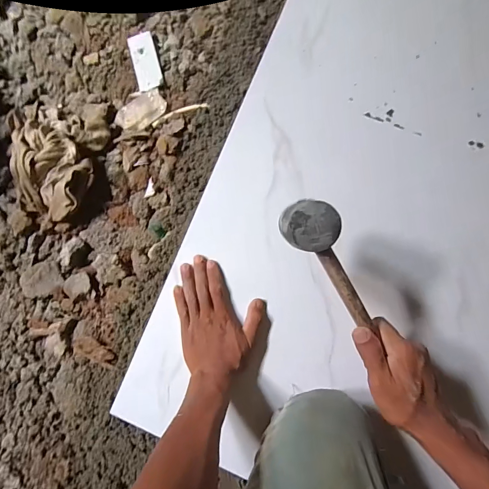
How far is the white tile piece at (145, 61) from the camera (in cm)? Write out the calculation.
Edges: (139, 33), (153, 89)
Real size ≈ 11.0 cm
Size in the image = sqrt((153 - 139)^2 + (89 - 33)^2) = 58 px
Focal length ≈ 330 px
Depth = focal length * real size / size in the image = 330 * 11.0 / 58 = 62.6 cm
